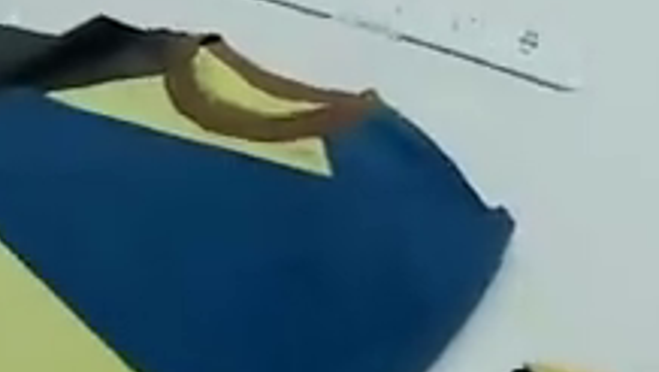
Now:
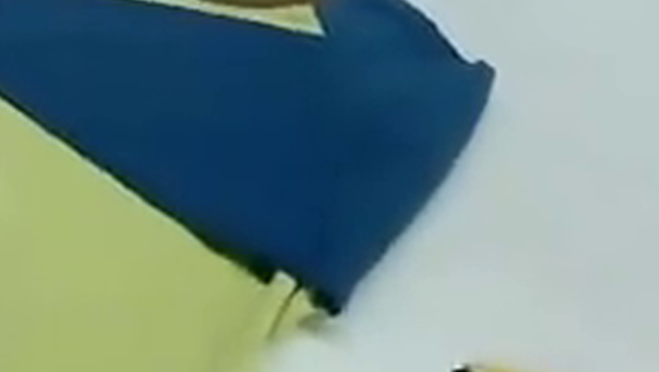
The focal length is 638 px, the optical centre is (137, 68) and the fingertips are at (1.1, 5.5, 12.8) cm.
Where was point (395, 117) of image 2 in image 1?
[399, 273]
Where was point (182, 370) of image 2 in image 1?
out of view
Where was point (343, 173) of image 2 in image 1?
[332, 342]
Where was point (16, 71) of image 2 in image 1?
[5, 199]
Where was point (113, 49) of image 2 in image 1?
[106, 182]
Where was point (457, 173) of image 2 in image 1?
[463, 340]
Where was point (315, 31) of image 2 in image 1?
[322, 171]
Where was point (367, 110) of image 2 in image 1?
[369, 264]
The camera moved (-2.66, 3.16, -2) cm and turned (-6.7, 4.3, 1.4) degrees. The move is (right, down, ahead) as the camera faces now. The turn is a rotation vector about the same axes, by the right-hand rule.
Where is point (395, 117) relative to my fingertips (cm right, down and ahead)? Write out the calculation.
Same point in image 1: (399, 273)
Lens distortion: too large to triangulate
Estimated depth ≈ 27.2 cm
Right of the camera ≈ 11.7 cm
Down from the camera ≈ 2.2 cm
Offset = (right, down, depth) - fingertips = (11.7, 2.2, 27.2) - (1.1, 5.5, 12.8) = (10.6, -3.3, 14.4) cm
Between the fingers? no
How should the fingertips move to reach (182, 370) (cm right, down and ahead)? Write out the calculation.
Same point in image 1: out of view, so can't triangulate
Estimated depth ≈ 20.7 cm
Right of the camera ≈ 1.6 cm
Down from the camera ≈ 10.7 cm
Offset = (right, down, depth) - fingertips = (1.6, 10.7, 20.7) - (1.1, 5.5, 12.8) = (0.5, 5.2, 7.9) cm
Between the fingers? no
